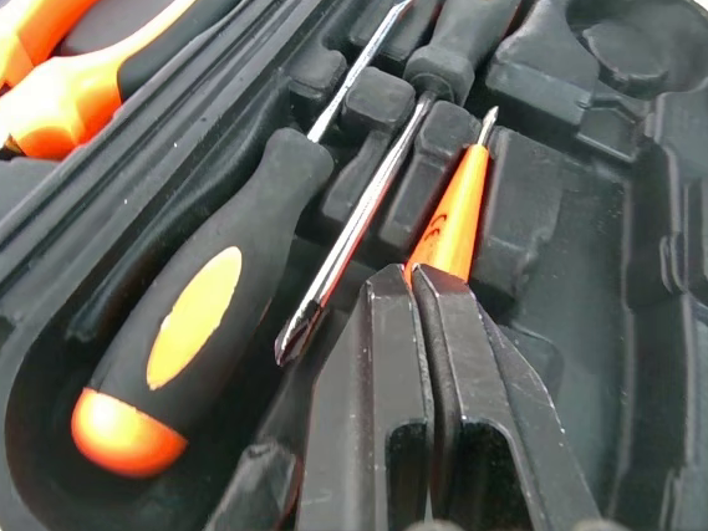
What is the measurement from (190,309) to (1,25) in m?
0.09

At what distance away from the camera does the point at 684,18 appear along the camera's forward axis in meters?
0.18

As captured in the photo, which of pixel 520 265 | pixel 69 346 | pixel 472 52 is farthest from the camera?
pixel 472 52

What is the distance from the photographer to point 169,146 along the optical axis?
108 mm

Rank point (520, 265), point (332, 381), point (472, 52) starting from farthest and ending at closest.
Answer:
1. point (472, 52)
2. point (520, 265)
3. point (332, 381)

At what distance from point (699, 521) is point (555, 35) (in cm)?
14.6

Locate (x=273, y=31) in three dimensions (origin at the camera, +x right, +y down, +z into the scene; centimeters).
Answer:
(-2.2, -6.4, 13.3)

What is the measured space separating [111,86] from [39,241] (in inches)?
1.84

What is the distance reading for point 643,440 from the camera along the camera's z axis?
109 millimetres

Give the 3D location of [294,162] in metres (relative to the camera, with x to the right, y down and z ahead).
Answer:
(-0.014, -0.025, 0.117)

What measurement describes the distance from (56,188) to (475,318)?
0.276 feet

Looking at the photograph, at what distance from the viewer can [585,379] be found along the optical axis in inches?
4.69

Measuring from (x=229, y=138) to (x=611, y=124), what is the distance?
123 mm

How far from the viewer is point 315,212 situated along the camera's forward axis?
0.12 meters

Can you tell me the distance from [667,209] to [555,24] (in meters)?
0.08

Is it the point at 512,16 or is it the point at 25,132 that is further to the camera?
the point at 512,16

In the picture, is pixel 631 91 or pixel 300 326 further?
pixel 631 91

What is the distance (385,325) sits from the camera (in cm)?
6.9

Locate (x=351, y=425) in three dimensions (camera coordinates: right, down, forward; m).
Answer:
(0.000, 0.018, 0.057)

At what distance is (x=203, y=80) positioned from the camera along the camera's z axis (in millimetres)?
120

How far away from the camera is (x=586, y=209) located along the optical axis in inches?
5.85

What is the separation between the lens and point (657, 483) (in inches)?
3.93

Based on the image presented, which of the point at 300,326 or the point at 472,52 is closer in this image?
the point at 300,326
